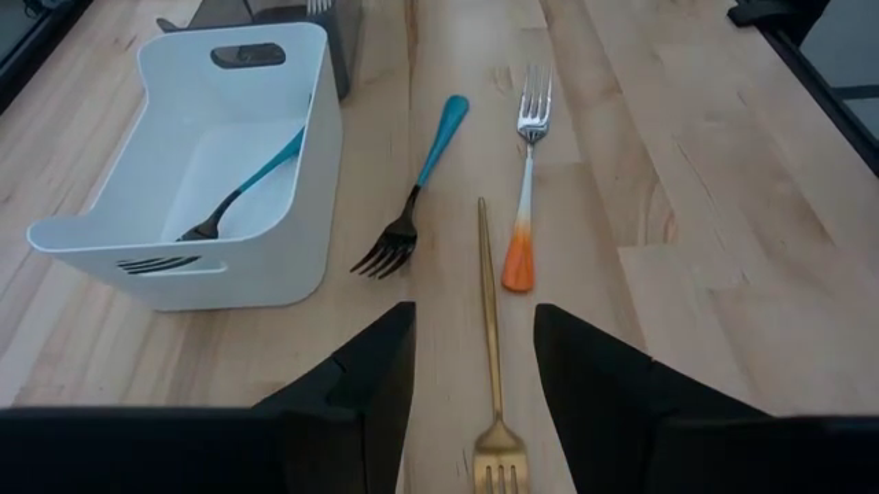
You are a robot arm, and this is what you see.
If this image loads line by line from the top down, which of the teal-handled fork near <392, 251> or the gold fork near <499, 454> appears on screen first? the teal-handled fork
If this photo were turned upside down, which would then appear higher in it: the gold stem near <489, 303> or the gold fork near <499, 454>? the gold fork
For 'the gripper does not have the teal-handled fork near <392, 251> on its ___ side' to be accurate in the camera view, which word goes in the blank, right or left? right
